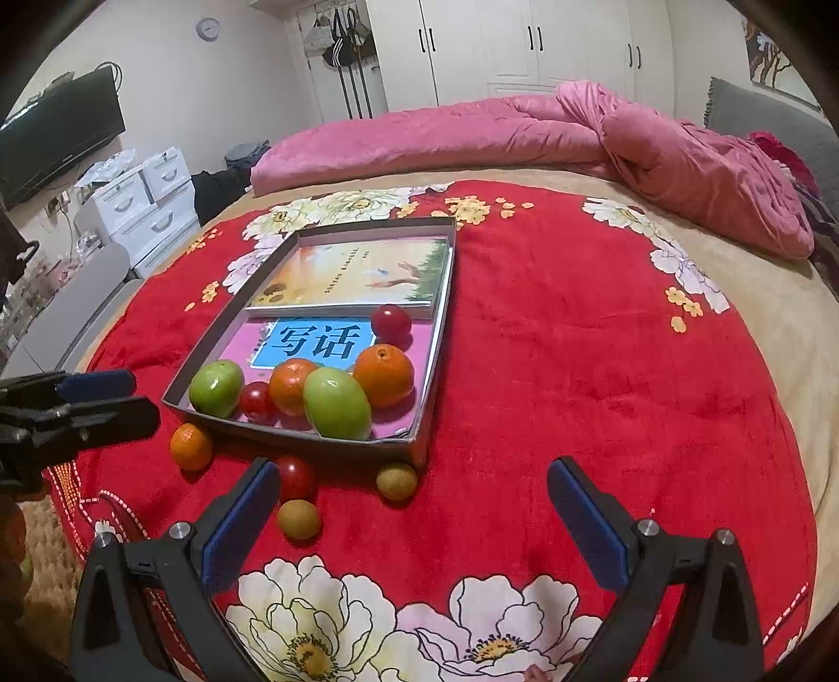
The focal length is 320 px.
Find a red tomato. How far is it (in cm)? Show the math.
Location: (391, 323)
Edges: (370, 318), (411, 332)
Span in pixels = √((411 − 370)² + (332 − 318)²) = 43 px
True span ≈ 3.4 cm
Depth = focal length × true span ÷ span in pixels = 320 × 3.4 ÷ 43 = 25.3 cm
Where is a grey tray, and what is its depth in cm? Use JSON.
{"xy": [443, 315], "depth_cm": 24.3}
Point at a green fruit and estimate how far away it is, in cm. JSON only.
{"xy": [217, 387], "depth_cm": 21.1}
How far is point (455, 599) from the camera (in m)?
0.129
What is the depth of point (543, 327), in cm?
24.9
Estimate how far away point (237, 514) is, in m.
0.074
